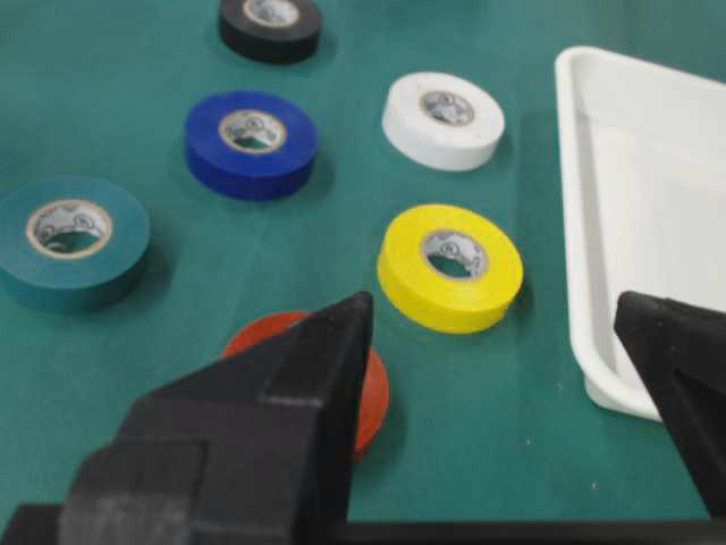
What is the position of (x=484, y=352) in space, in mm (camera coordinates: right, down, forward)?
(63, 35, 369)

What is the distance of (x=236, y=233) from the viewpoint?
386 millimetres

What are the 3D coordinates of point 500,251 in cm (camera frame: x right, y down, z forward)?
(7.5, -1.7, 38.8)

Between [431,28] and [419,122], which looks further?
[431,28]

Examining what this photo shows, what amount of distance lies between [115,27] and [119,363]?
260 mm

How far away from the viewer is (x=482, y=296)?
0.364 m

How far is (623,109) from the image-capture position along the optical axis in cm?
51.2

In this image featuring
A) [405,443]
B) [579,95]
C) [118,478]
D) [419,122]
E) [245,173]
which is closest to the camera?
[118,478]

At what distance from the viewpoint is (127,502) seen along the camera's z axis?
0.241 feet

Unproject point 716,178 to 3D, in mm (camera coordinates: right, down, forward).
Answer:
(245, -72, 504)

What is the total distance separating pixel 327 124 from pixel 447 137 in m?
0.076

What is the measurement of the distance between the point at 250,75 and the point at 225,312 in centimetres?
19.4

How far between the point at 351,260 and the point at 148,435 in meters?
0.308

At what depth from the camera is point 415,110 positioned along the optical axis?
45.3cm

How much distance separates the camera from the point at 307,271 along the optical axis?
37.9 cm

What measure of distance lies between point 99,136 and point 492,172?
23.5cm

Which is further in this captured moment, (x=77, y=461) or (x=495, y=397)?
(x=495, y=397)

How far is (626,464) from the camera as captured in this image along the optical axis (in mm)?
342

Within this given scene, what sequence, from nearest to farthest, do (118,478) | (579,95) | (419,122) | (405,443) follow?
1. (118,478)
2. (405,443)
3. (419,122)
4. (579,95)

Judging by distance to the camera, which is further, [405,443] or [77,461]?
[405,443]

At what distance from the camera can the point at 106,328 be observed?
33.3 centimetres

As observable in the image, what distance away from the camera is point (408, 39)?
1.787 ft

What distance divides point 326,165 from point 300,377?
0.342m
